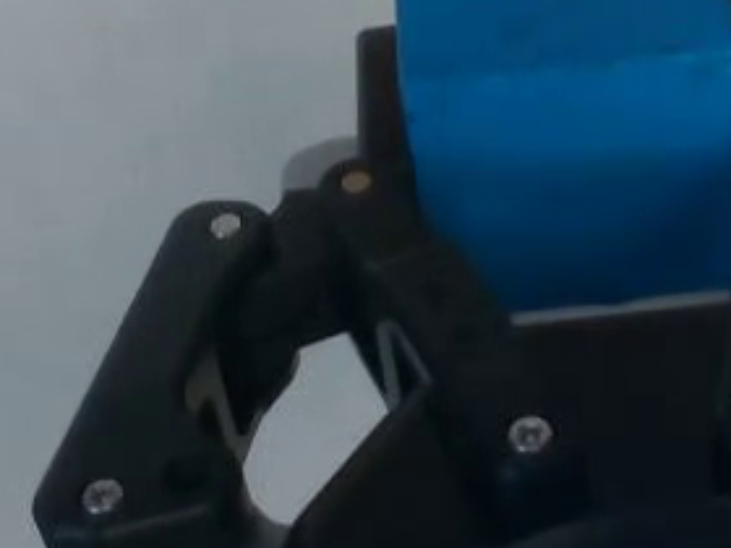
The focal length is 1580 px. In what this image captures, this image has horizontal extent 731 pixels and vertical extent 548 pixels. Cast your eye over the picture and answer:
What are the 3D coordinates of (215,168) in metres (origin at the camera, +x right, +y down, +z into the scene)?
(-0.047, -0.033, 0.494)

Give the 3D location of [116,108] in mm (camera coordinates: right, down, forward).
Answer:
(-76, -50, 483)

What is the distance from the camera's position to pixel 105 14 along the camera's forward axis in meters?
0.46

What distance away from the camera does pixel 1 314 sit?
534mm

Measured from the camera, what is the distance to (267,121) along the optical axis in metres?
0.48

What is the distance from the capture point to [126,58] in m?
0.47

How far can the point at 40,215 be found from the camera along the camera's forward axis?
1.668ft

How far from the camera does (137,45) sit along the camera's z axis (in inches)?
18.49

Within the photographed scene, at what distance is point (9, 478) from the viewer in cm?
58.1

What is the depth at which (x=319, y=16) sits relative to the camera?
1.513 feet

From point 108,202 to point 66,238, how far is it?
0.02 meters

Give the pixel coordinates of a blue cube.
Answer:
[580, 87]
